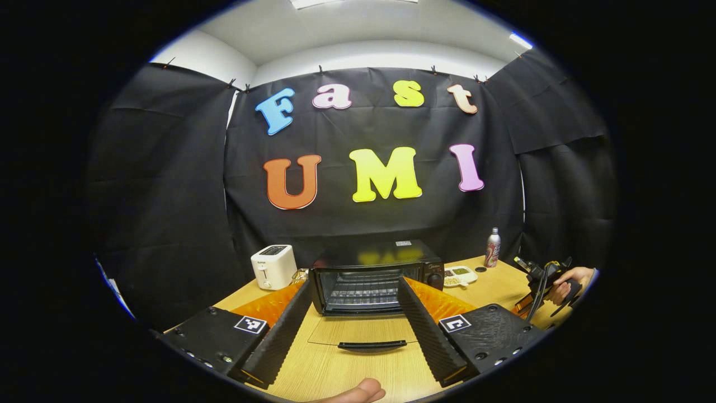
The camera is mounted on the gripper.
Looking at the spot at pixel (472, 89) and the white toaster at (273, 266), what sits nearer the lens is the white toaster at (273, 266).
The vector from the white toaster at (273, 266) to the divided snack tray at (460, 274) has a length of 66.4 cm.
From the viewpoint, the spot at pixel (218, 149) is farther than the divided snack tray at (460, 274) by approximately 21.9 cm.
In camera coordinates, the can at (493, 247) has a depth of 51.7 cm.
